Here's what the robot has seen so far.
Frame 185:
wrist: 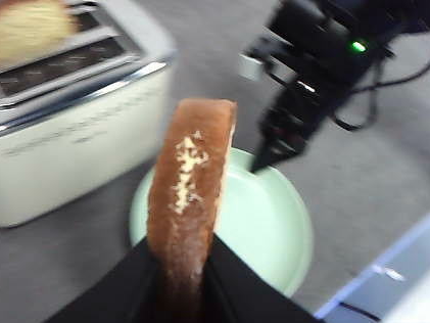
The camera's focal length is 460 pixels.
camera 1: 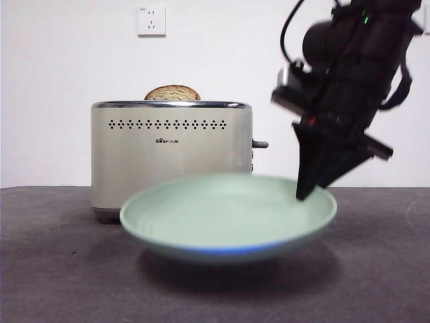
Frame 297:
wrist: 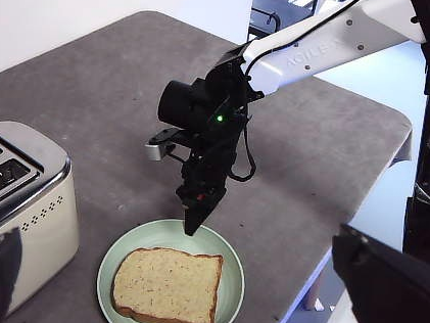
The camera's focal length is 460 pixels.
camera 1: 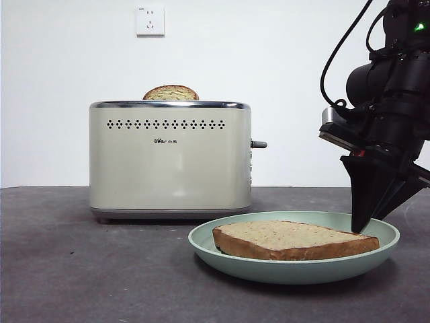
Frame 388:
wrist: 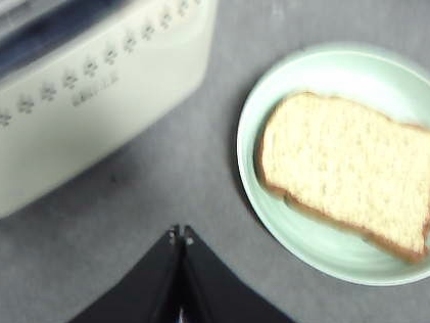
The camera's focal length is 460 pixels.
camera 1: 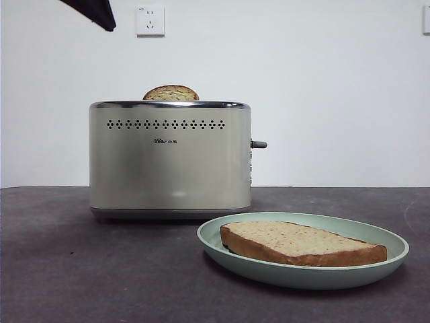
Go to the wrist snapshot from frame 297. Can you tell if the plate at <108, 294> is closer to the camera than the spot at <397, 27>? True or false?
false
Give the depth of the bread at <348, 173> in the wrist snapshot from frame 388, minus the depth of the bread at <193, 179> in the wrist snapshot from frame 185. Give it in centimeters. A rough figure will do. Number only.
28
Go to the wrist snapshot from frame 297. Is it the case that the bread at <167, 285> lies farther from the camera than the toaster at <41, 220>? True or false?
true
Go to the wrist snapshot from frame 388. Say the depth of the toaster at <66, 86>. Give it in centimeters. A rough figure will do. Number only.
25
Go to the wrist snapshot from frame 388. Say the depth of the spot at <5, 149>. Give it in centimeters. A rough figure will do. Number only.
26
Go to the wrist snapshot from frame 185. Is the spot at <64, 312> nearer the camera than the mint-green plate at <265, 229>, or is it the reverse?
spot at <64, 312>
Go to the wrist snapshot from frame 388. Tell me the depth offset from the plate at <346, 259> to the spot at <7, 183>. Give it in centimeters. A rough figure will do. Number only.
-8
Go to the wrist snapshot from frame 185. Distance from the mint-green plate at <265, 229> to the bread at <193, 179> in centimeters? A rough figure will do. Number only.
47
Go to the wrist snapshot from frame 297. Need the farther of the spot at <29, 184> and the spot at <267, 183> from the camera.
spot at <267, 183>
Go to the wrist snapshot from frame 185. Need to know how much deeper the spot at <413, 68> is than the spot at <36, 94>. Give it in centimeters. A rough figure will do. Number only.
41
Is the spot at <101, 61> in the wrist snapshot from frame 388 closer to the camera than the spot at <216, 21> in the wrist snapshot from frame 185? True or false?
true
